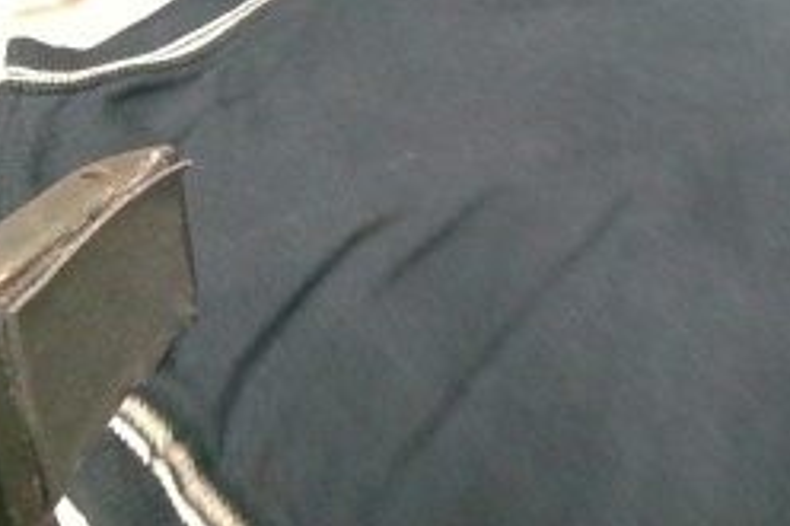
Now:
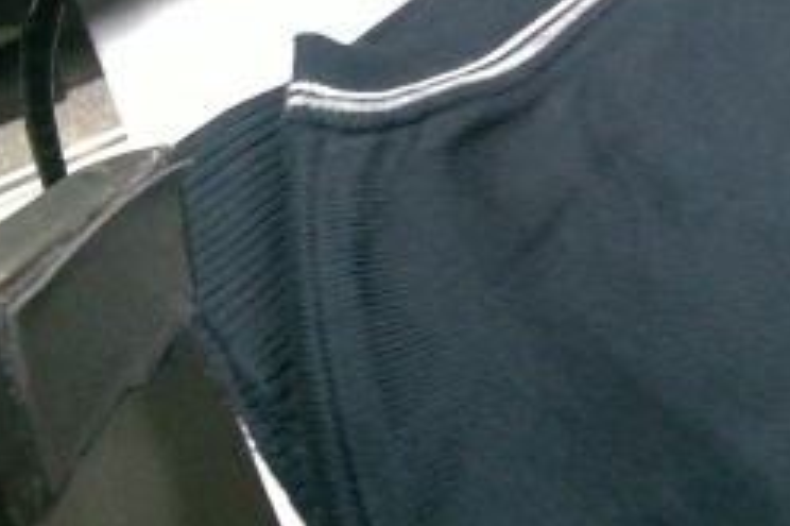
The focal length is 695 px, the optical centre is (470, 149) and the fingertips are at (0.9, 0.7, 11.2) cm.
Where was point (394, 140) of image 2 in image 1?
[73, 99]
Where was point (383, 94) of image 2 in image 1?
[71, 72]
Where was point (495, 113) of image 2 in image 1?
[154, 81]
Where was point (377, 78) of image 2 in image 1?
[68, 63]
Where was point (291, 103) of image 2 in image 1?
out of view
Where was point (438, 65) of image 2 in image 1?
[117, 55]
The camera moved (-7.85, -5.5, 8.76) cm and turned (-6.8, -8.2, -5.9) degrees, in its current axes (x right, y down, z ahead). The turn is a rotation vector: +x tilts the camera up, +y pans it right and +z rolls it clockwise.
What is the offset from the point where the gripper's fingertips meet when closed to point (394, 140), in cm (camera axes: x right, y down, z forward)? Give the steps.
In image 1: (73, 99)
Lens distortion: small
Without the rotation = (73, 99) rotated by (6.8, 8.2, 5.9) degrees = (201, -13)
Parallax in x = 201 - 394 = -193 px
Pixels from centre = 201 - 470 = -269 px
Depth = (focal length * move right - pixels from centre * move ahead) / parallax = (695 * (-7.85) - (-269) * 8.76) / (-193) = (-5455.75 - (-2356.44)) / (-193) = -3099.31 / (-193) = 16.1 cm
Right of the camera = (x - centre x) * depth / focal length = (394 - 470) * 16.1 / 695 = -1.8 cm
Down from the camera = (y - centre y) * depth / focal length = (140 - 149) * 16.1 / 695 = -0.2 cm
Offset = (right, down, depth) - fingertips = (-1.8, -0.2, 16.1) - (0.9, 0.7, 11.2) = (-2.7, -0.9, 4.9) cm
If I closed now, would that point be between the fingertips? no
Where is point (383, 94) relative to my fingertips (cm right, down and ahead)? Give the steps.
In image 1: (71, 72)
Lens distortion: small
Without the rotation = (71, 72) rotated by (6.8, 8.2, 5.9) degrees = (200, -39)
Parallax in x = 200 - 383 = -183 px
Pixels from centre = 200 - 470 = -270 px
Depth = (focal length * move right - pixels from centre * move ahead) / parallax = (695 * (-7.85) - (-270) * 8.76) / (-183) = (-5455.75 - (-2365.2)) / (-183) = -3090.55 / (-183) = 16.9 cm
Right of the camera = (x - centre x) * depth / focal length = (383 - 470) * 16.9 / 695 = -2.1 cm
Down from the camera = (y - centre y) * depth / focal length = (94 - 149) * 16.9 / 695 = -1.3 cm
Offset = (right, down, depth) - fingertips = (-2.1, -1.3, 16.9) - (0.9, 0.7, 11.2) = (-3.0, -2.0, 5.7) cm
If I closed now, would that point be between the fingertips? no
